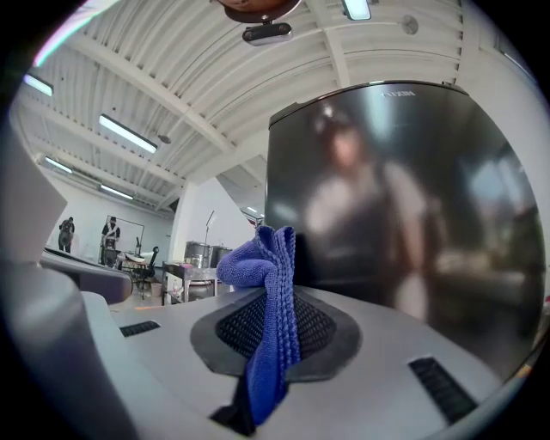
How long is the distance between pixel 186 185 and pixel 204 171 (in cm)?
78.8

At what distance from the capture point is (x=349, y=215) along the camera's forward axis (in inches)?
3.90

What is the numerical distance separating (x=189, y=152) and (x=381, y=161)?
2.986 m

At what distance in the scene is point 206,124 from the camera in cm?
150.4

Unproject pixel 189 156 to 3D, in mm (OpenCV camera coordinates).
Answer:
(-1818, -1308, 2159)

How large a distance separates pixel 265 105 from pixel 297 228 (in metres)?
2.061

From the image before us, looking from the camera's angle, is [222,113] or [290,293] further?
[222,113]

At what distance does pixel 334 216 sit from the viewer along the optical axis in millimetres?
105

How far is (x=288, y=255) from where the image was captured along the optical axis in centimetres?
10.0

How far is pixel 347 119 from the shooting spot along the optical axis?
0.119m

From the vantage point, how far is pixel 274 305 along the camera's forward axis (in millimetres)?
83

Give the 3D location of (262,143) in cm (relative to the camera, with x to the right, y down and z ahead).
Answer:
(-25.9, -119.5, 181.9)

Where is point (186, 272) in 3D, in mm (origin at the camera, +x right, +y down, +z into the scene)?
(-1083, 598, 1259)

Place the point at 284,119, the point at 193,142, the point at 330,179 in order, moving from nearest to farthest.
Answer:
the point at 330,179 < the point at 284,119 < the point at 193,142

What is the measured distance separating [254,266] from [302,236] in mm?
49

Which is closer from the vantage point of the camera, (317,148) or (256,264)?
(256,264)

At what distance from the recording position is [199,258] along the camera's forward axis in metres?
1.987

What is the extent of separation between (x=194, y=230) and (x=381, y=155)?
3557 mm

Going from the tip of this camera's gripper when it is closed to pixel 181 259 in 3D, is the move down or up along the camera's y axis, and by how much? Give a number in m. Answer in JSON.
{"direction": "down", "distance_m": 0.785}

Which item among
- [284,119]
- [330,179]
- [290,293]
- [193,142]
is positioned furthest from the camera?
[193,142]

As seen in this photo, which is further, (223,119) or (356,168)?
(223,119)

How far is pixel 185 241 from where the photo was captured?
256.8 centimetres

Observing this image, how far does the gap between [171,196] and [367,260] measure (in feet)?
14.322

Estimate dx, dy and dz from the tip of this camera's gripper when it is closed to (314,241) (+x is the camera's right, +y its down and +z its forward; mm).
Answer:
(38, -36, 2)

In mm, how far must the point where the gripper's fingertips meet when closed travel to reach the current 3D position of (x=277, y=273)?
18

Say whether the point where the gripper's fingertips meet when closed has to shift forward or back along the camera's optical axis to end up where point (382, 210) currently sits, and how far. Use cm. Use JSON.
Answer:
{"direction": "back", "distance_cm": 2.0}

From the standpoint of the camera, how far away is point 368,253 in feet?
0.280
